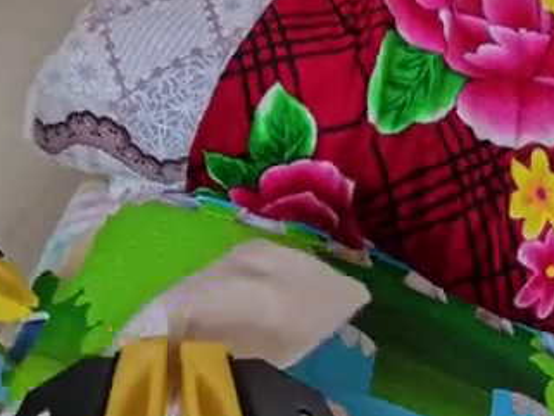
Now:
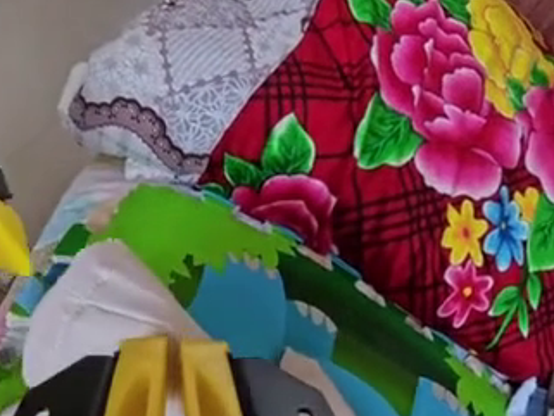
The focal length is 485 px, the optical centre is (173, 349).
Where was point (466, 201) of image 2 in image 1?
[537, 150]
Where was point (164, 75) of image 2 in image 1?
[114, 74]
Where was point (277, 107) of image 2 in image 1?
[256, 80]
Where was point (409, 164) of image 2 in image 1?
[451, 117]
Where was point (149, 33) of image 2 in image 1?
[91, 29]
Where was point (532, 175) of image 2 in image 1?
out of view
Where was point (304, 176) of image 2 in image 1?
[307, 161]
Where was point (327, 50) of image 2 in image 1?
out of view
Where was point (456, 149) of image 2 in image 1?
[514, 83]
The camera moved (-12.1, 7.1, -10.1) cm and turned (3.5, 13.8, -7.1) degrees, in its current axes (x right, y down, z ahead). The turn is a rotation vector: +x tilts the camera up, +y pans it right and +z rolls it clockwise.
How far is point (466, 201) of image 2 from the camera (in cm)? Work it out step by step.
Same point in image 1: (537, 150)
Lens distortion: too large to triangulate
Estimated depth ~ 59.0 cm
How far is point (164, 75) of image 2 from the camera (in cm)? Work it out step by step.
Same point in image 1: (114, 74)
Lens distortion: too large to triangulate
Estimated depth ~ 53.5 cm
